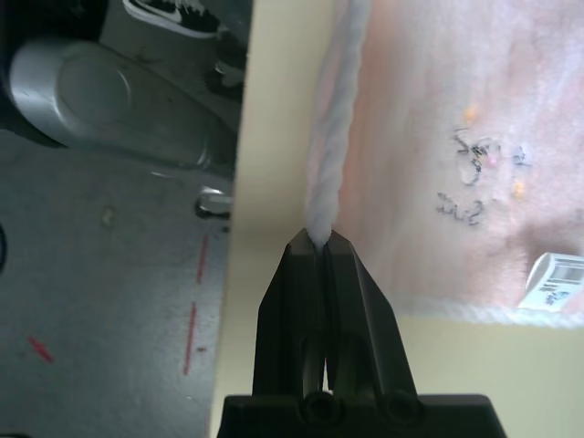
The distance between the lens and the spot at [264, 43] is 19.1 cm.
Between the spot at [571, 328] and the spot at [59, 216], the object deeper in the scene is the spot at [59, 216].
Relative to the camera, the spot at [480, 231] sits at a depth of 18.4 cm.
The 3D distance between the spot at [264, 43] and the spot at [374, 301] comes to 15.6 cm.
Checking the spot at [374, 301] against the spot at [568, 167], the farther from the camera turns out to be the spot at [568, 167].
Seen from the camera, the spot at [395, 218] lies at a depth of 18.3 cm.
